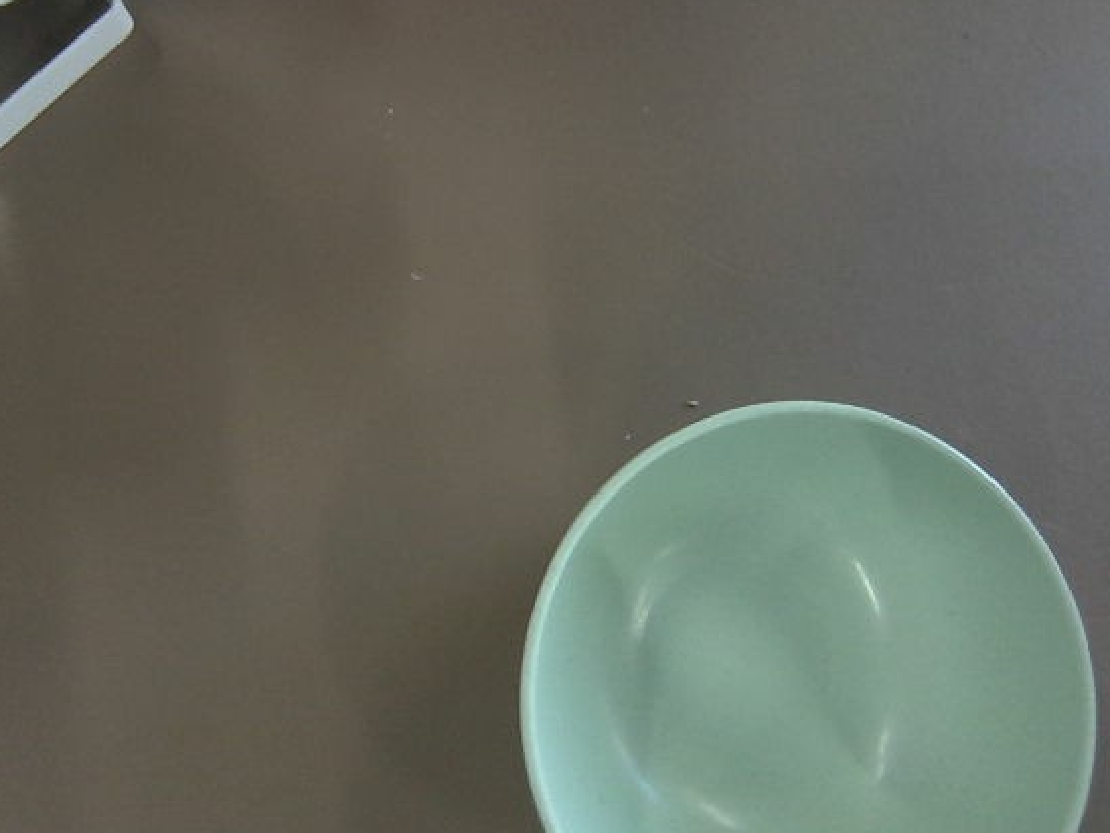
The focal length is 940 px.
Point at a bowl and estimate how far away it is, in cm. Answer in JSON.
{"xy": [807, 629], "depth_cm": 26.8}
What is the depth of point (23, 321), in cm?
27.1
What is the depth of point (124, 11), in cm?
28.2
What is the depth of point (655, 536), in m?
0.262
